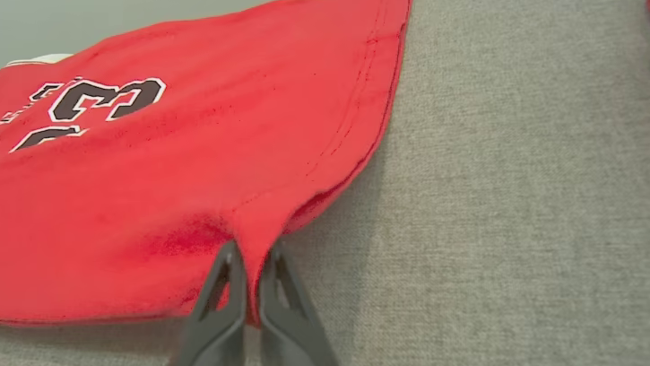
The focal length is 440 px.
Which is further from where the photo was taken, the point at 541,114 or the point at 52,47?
the point at 52,47

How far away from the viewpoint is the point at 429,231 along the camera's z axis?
0.496 ft

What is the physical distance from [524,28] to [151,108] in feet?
0.594

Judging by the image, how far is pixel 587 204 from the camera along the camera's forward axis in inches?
5.85

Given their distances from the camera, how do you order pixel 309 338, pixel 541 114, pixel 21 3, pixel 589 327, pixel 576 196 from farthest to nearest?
pixel 21 3 > pixel 541 114 > pixel 576 196 > pixel 589 327 > pixel 309 338

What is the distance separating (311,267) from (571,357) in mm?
73

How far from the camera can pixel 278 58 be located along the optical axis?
9.61 inches

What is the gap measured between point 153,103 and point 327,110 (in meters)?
0.102

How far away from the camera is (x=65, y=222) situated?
0.176 meters

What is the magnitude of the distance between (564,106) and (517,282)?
78 mm

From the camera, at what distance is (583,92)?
0.183 meters

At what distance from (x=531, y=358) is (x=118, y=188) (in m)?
0.164

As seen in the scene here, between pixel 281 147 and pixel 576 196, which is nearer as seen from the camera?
pixel 576 196

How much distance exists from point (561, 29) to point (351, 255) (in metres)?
0.144

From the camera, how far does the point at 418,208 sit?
6.24 inches

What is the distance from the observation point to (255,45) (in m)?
0.264

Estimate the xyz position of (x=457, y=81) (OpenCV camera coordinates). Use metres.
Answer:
(0.054, -0.042, 0.203)

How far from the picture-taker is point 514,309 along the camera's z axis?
12.9cm

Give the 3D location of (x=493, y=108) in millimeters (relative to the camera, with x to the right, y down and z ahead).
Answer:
(63, -28, 186)

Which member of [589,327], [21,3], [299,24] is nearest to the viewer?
[589,327]

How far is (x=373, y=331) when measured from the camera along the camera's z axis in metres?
0.131

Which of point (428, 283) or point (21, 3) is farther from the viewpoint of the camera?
point (21, 3)

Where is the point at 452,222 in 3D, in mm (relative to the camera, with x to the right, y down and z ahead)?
(40, 13, 152)
